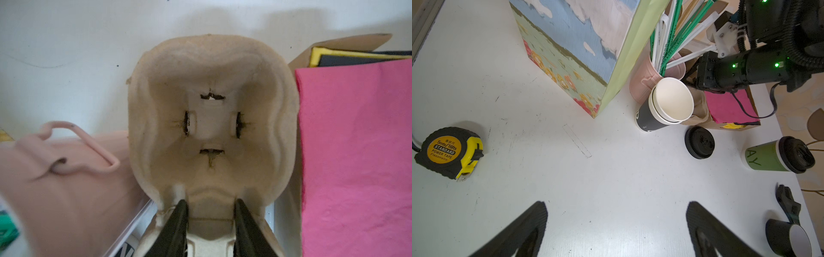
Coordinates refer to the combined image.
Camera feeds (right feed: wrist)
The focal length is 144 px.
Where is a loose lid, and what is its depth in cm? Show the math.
Location: (700, 142)
Edges: (685, 146), (713, 138)
Span in pixels = √((713 - 685)² + (146 - 138)²) = 29 px
Real span ≈ 8.7 cm
Distance from the camera = focal length × real span / span in pixels = 144 × 8.7 / 29 = 43.2 cm
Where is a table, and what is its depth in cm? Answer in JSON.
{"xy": [590, 178], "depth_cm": 31.3}
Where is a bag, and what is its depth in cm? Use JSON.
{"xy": [581, 44], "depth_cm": 19.6}
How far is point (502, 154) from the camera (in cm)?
27.8
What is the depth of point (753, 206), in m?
0.427
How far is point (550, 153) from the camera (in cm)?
30.3
